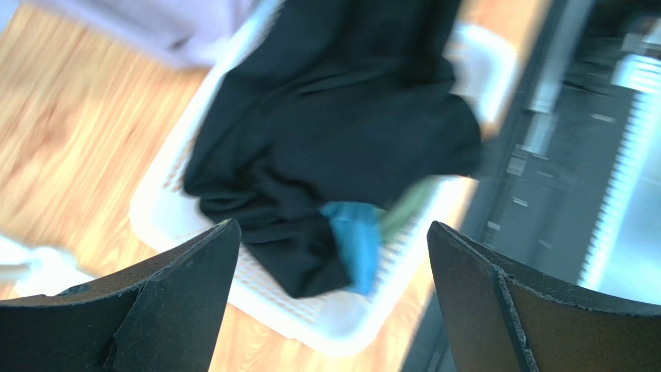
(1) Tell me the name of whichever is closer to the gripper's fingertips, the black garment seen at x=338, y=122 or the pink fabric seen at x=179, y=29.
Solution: The black garment
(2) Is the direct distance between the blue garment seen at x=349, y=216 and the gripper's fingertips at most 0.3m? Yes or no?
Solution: Yes
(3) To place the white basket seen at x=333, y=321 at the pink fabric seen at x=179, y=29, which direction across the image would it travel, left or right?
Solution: Left
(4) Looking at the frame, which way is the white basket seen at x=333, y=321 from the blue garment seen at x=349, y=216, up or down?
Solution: Down
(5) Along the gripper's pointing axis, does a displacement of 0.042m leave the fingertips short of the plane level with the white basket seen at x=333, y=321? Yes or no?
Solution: No
